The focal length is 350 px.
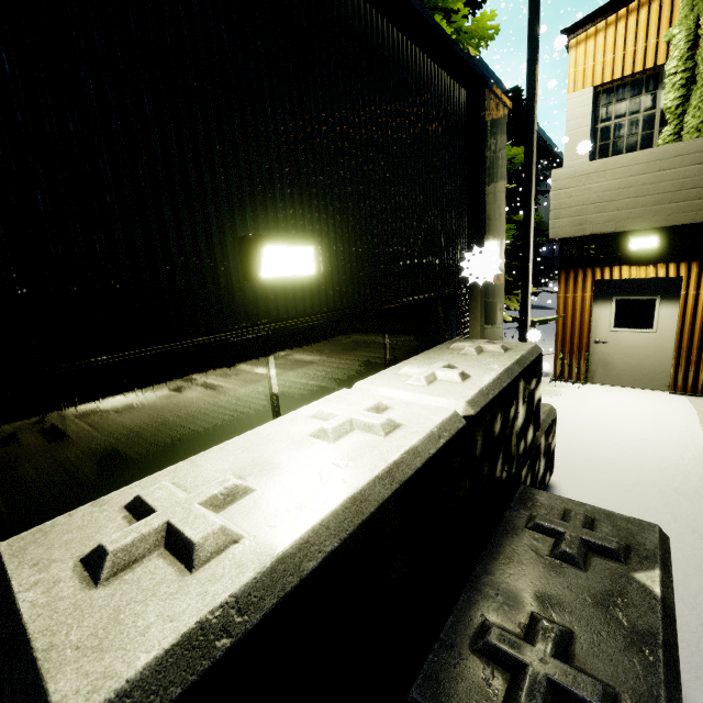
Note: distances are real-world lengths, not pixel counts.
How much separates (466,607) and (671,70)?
9722 millimetres

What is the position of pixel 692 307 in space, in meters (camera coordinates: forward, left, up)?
(7.14, -6.93, 0.90)

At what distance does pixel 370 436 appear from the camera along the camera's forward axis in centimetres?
180

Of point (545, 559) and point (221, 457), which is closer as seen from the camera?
point (221, 457)

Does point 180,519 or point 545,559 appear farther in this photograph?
point 545,559

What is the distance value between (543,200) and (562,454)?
4677cm

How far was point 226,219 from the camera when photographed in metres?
2.08

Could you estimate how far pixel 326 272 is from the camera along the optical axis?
2.77 metres

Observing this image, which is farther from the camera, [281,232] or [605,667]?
[281,232]

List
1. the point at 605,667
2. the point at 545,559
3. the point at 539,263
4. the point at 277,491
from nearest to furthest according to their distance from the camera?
the point at 277,491 → the point at 605,667 → the point at 545,559 → the point at 539,263

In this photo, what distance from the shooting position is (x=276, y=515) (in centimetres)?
125

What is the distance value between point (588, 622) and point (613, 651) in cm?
15

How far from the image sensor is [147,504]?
1296 mm

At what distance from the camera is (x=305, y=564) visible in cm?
110

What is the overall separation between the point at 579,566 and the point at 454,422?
3.93 feet

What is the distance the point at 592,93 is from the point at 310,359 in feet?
29.4

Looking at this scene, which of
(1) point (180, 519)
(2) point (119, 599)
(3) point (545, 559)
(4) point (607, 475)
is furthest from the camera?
(4) point (607, 475)

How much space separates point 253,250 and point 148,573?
1650 millimetres

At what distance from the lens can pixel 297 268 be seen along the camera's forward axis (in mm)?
2279

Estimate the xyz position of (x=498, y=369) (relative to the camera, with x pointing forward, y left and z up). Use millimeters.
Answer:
(2771, -1156, -143)

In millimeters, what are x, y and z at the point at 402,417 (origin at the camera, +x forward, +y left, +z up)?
(2002, -291, -378)

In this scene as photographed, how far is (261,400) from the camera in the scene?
2.53 m

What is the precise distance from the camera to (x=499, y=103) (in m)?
4.82
